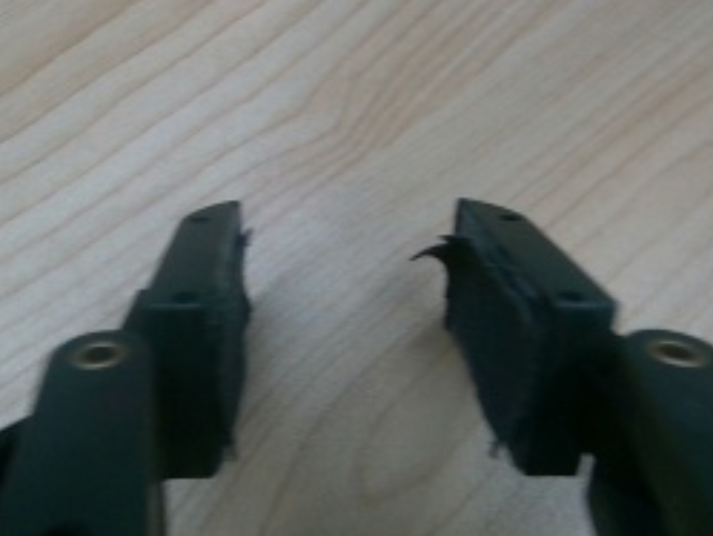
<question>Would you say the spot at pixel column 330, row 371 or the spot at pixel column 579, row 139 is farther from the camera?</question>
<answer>the spot at pixel column 579, row 139</answer>
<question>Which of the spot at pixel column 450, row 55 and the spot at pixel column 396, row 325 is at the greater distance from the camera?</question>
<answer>the spot at pixel column 450, row 55</answer>
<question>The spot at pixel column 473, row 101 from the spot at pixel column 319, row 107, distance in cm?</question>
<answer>3.3 cm</answer>
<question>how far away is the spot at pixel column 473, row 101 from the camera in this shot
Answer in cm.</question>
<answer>13.6 cm</answer>
